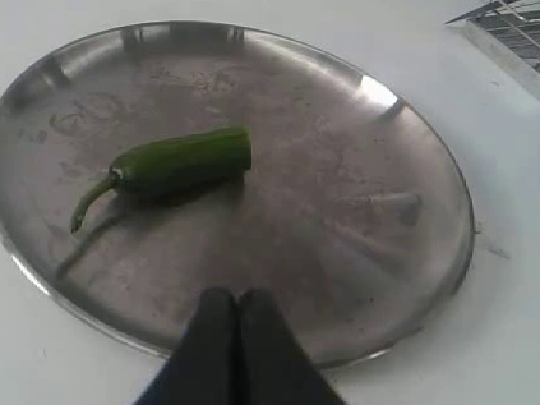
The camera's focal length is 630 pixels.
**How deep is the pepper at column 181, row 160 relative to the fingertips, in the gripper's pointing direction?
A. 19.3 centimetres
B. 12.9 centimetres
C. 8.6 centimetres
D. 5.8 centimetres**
A.

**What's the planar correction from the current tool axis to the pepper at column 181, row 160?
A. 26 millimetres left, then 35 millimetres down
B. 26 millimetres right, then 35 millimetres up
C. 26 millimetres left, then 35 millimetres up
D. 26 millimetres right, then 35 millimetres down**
A.

